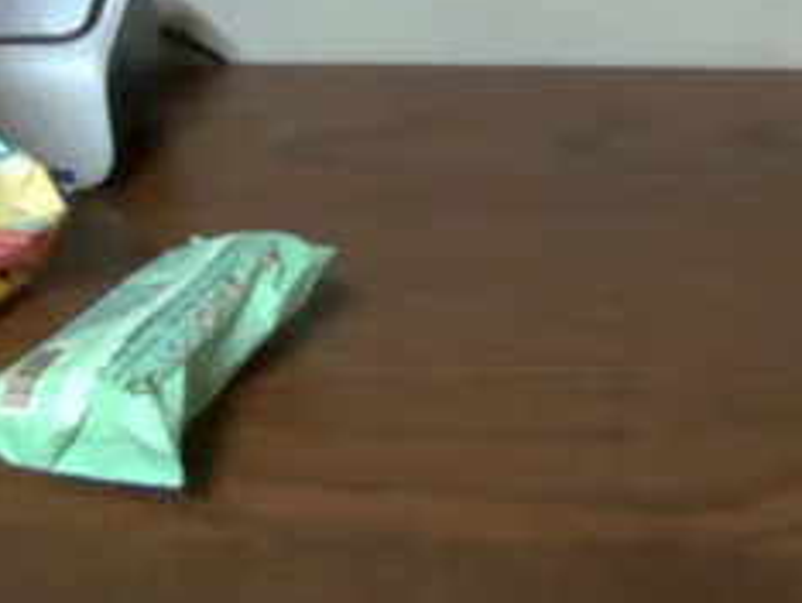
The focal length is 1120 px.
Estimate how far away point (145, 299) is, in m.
0.364
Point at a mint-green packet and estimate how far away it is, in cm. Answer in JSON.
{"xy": [80, 412], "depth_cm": 32.8}
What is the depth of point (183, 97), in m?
0.578
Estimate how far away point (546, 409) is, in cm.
36.6
